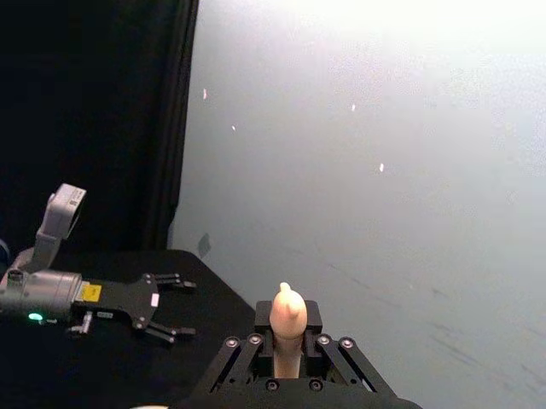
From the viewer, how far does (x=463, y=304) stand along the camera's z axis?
411 mm

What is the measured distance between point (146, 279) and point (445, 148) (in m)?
0.433

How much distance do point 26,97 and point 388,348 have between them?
37.20 inches

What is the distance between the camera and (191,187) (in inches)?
38.80

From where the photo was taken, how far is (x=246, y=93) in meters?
0.780

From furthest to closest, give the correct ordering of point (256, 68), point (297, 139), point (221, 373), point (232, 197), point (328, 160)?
1. point (232, 197)
2. point (256, 68)
3. point (297, 139)
4. point (328, 160)
5. point (221, 373)

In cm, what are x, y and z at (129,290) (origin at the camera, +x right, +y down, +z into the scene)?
(-18.4, 11.2, 43.4)

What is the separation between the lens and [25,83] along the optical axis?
79.2 centimetres

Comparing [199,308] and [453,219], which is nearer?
[453,219]

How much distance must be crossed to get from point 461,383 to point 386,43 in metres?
0.474

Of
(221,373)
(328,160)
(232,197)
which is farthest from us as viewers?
(232,197)

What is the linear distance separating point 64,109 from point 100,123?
0.088m

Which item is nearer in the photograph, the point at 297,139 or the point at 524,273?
the point at 524,273

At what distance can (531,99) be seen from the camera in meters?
0.360

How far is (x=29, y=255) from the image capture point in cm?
36.4

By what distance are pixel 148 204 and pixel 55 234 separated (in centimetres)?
70.6

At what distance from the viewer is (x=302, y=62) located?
637 mm

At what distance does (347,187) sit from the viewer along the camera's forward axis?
55.2 centimetres

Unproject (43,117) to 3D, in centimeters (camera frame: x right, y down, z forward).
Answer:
(-56.6, -21.9, 83.0)

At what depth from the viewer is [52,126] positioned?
84.5 centimetres

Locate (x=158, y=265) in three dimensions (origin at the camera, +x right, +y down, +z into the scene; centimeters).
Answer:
(-28.4, 15.4, 84.6)

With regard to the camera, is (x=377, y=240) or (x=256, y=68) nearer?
(x=377, y=240)

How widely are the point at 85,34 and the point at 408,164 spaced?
0.842 metres
